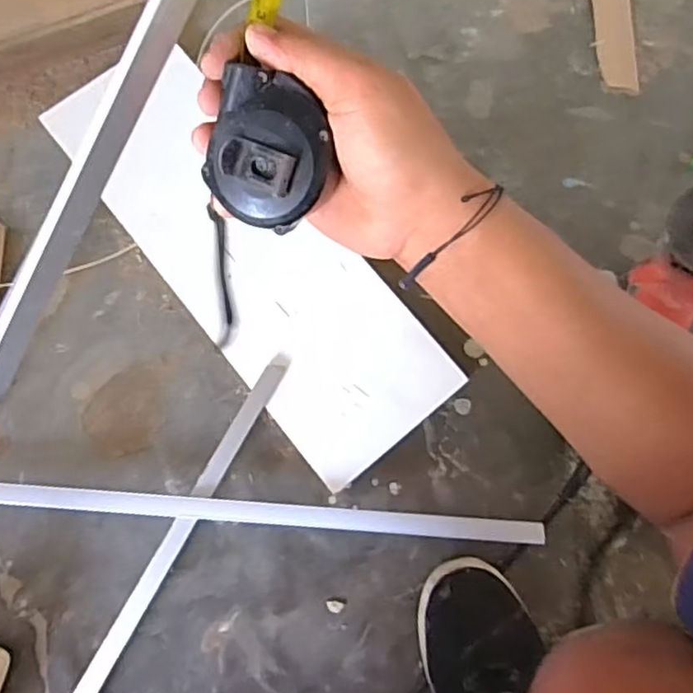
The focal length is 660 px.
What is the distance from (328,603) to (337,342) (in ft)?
0.79

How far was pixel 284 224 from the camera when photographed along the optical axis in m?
0.29

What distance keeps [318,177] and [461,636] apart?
1.454ft

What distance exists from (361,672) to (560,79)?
65.8cm

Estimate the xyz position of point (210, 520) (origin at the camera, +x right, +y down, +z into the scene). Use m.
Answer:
(-0.129, 0.158, 0.619)

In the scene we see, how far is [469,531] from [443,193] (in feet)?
1.38

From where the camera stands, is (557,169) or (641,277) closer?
(641,277)

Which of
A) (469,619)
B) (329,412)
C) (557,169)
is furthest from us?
(557,169)

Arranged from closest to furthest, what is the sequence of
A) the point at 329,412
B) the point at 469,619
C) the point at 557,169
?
the point at 469,619, the point at 329,412, the point at 557,169

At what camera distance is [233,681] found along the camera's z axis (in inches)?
23.87

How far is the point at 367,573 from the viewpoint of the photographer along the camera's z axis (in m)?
0.63

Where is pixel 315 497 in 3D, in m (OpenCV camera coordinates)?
(-0.033, 0.139, 0.636)

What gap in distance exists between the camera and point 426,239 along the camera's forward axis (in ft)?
0.99

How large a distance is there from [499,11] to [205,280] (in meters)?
0.47

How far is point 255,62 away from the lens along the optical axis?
283 mm

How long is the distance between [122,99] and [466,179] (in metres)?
0.16

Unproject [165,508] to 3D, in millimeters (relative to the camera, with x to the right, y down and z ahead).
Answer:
(-171, 146, 614)

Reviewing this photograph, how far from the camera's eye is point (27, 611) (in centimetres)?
60.3

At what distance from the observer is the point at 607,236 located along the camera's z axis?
0.72 meters

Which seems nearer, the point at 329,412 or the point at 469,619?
the point at 469,619

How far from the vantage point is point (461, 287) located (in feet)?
1.03

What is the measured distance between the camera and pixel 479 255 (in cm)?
30.1

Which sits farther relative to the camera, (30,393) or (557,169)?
(557,169)
